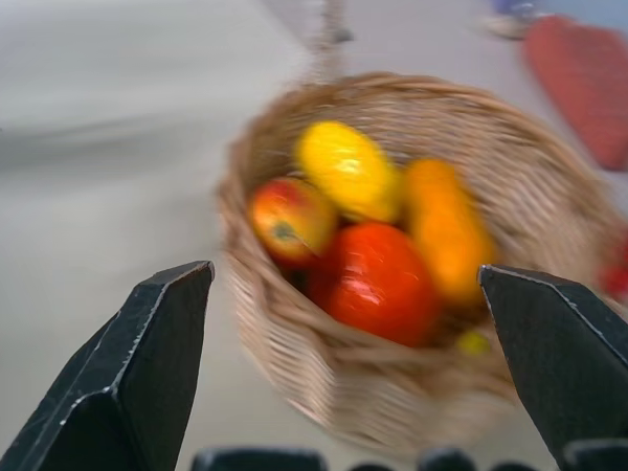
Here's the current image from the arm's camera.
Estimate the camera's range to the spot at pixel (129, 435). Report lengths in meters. The spot at pixel (129, 435) has a depth from the camera of 0.06 m.
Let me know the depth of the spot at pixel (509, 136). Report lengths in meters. In camera coordinates, the spot at pixel (509, 136) has a depth of 0.25 m.
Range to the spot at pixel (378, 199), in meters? The spot at pixel (378, 199) sits 0.22 m from the camera.
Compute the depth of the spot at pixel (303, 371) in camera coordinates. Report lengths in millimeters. In this image, the depth of the spot at pixel (303, 371) is roughly 178 mm.
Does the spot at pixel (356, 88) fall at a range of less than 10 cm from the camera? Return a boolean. false
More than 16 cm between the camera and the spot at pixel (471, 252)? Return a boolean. true
